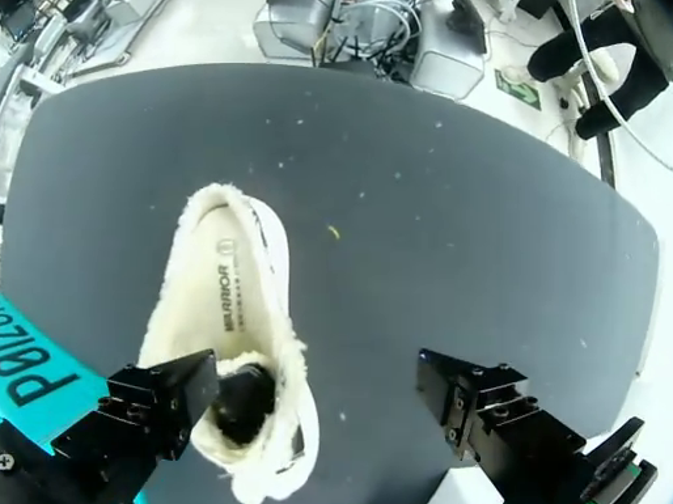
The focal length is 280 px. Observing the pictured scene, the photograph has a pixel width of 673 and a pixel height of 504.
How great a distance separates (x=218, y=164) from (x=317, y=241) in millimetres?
112

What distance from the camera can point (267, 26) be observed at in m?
0.673

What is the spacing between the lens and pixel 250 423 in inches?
5.81

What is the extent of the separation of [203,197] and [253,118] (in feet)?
0.315

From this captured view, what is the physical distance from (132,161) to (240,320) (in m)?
0.201

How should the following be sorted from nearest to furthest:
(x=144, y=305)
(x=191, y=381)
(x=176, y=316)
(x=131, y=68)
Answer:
(x=191, y=381), (x=176, y=316), (x=144, y=305), (x=131, y=68)

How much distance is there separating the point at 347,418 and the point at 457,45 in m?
1.045

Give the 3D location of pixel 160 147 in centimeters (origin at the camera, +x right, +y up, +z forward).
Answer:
(-17.0, 10.5, 21.8)

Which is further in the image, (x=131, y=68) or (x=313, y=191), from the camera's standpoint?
(x=131, y=68)

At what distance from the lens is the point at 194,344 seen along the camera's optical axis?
16.6 centimetres

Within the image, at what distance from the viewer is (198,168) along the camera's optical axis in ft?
0.714

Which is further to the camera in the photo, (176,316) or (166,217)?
(166,217)

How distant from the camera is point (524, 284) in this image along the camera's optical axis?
0.722 feet

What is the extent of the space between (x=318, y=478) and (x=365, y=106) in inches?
14.32

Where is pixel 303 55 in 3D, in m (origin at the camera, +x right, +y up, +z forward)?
(-0.107, 0.719, 0.822)

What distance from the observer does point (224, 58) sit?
0.948 m

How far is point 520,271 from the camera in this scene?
220 mm

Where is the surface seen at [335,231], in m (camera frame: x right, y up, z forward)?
(0.000, 0.016, 0.218)

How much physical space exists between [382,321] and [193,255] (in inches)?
6.06

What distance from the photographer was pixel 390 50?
80.4 centimetres

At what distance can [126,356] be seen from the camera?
0.214 meters

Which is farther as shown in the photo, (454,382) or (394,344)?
(394,344)

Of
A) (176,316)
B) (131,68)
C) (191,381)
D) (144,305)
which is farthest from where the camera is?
(131,68)
